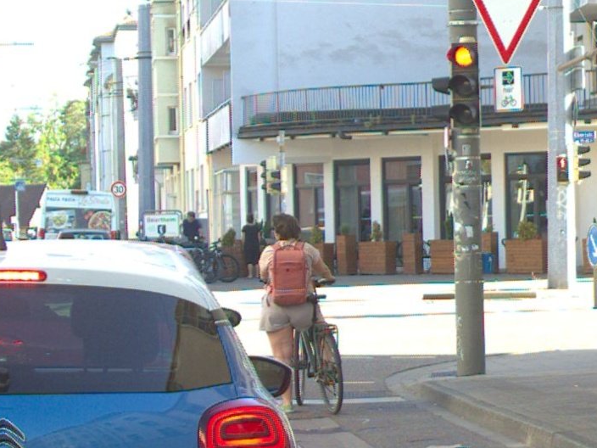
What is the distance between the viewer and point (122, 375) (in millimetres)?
7632

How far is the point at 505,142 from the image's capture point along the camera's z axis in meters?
73.9

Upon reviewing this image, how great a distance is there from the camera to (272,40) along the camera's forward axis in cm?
7846

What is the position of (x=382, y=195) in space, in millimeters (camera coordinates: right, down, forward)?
(2227, -747, 77576)

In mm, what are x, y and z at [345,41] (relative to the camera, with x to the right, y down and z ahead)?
(1264, -4884, 78300)

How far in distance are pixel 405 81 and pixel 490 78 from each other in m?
2.32

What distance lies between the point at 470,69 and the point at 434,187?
14.3 ft

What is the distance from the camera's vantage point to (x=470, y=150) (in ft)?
245

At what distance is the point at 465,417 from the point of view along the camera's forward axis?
23189 millimetres

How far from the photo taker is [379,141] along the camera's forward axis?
7744 cm

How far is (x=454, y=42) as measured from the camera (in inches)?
3095

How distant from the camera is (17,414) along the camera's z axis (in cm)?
754

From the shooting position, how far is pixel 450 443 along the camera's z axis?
2049cm

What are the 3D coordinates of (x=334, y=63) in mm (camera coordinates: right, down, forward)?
(978, -4289, 78277)
